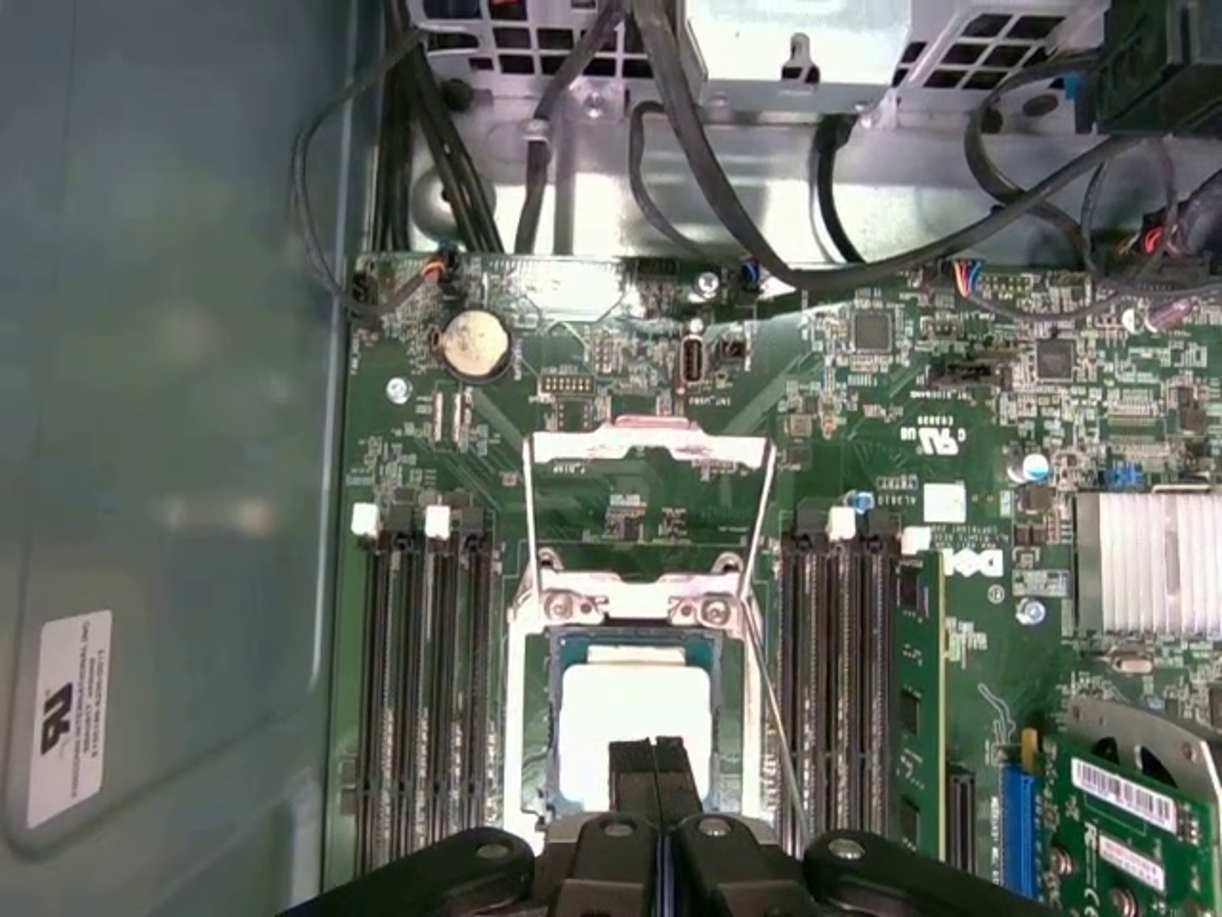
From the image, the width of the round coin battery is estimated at 2.3 cm.
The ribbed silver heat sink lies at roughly 22.3 cm from the camera.
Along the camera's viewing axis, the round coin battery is 22.9 cm out.
